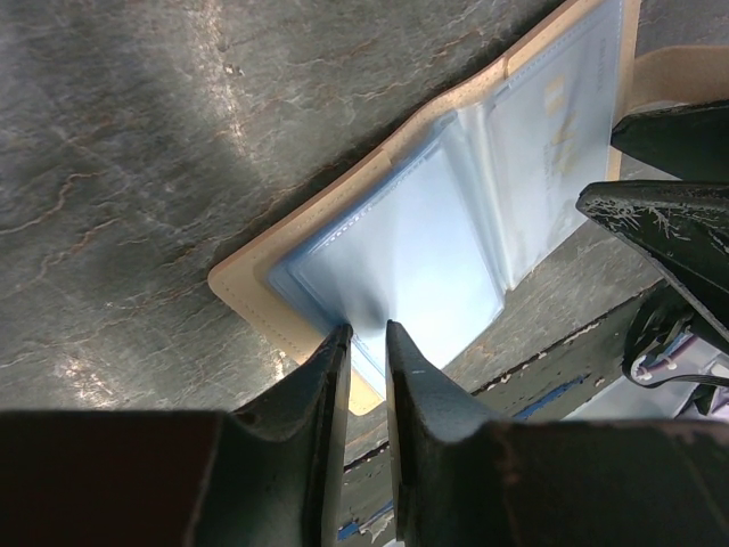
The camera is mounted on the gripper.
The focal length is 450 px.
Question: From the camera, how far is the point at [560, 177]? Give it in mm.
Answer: 167 mm

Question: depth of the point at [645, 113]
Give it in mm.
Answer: 162 mm

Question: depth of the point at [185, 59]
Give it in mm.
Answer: 86 mm

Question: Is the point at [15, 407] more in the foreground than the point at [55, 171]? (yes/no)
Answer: no

